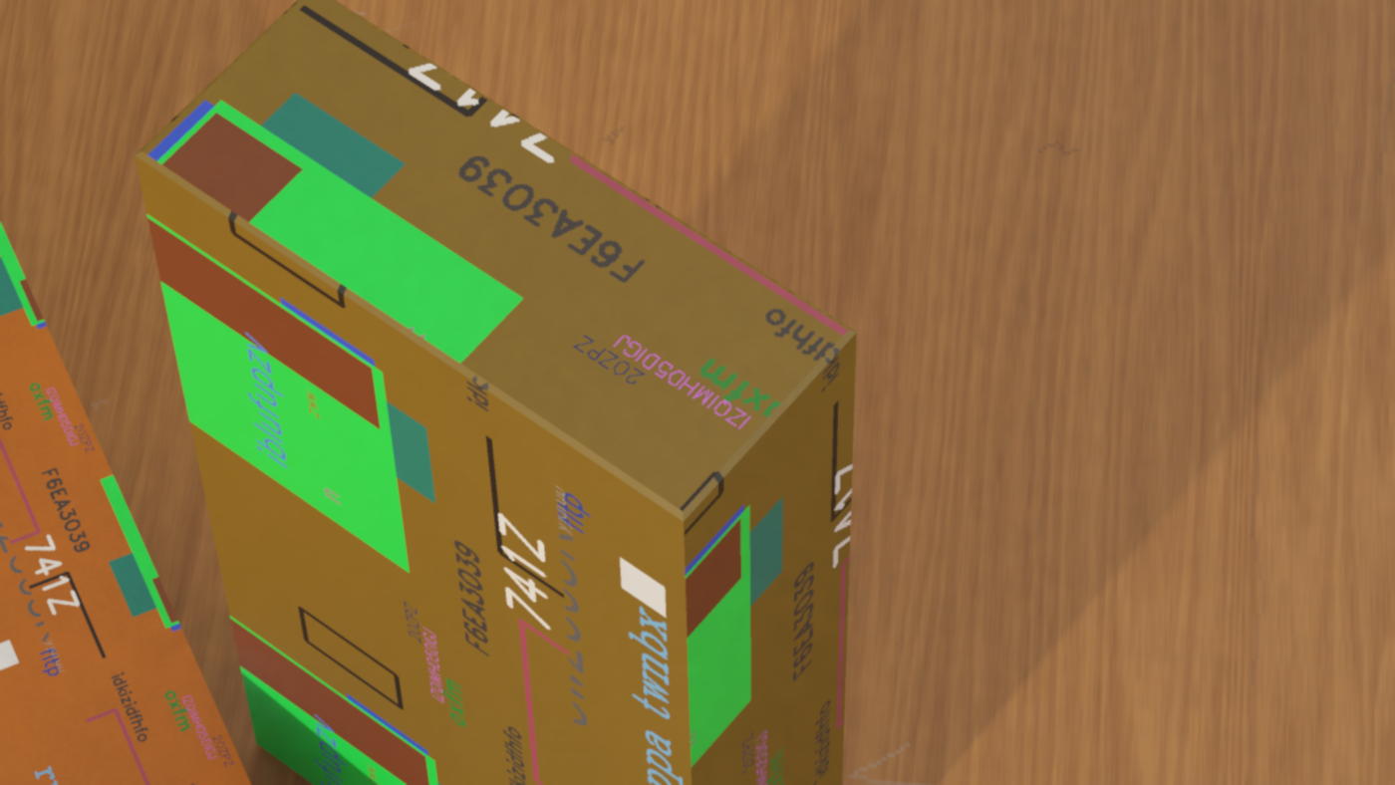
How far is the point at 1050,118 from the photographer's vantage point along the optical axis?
83.1 centimetres

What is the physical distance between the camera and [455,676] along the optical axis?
26.53 inches

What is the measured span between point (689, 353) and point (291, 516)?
10.3cm

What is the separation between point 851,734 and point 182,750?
117 mm

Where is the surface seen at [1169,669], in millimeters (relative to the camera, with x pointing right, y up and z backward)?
(83, -49, -766)

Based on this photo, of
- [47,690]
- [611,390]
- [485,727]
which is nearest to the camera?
[611,390]

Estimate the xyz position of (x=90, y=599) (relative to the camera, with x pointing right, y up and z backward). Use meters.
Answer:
(-0.103, -0.035, -0.743)

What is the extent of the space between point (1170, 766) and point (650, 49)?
0.595 ft

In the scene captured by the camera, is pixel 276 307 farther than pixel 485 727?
No

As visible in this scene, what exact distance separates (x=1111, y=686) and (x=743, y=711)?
0.137m

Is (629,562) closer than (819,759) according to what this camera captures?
Yes

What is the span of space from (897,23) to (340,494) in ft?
0.754

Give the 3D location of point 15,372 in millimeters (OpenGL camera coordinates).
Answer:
(-120, 4, -768)

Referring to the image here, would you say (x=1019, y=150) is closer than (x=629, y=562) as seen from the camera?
No

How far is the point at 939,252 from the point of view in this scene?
2.673 ft

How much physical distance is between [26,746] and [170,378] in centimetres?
9.8

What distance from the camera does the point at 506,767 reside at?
0.687m

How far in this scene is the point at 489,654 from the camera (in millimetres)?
658

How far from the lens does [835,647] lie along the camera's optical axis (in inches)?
26.13

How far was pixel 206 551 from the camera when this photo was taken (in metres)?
0.781

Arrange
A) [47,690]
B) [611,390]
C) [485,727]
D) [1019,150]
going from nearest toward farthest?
[611,390], [485,727], [47,690], [1019,150]

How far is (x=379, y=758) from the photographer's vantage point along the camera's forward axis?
0.723 meters

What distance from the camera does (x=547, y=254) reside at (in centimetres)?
60.2
